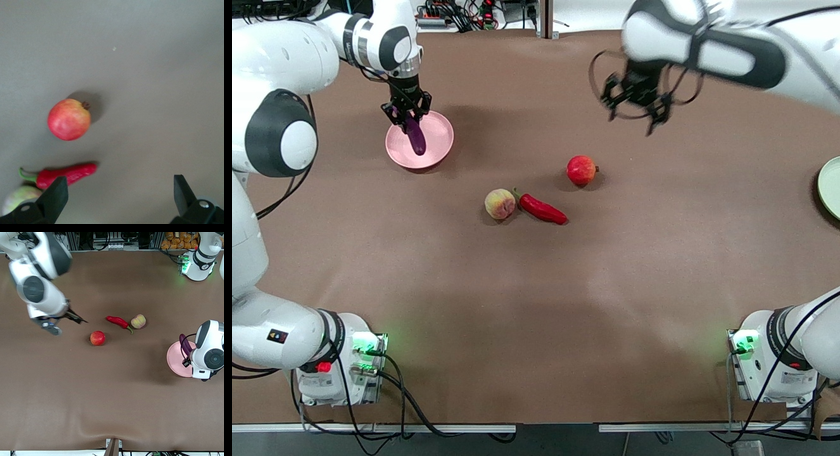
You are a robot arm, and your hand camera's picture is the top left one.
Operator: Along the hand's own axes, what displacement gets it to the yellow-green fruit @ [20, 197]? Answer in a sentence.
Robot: For the tool tip to get to the yellow-green fruit @ [20, 197], move it 21.9cm left, 13.9cm down and 19.2cm forward.
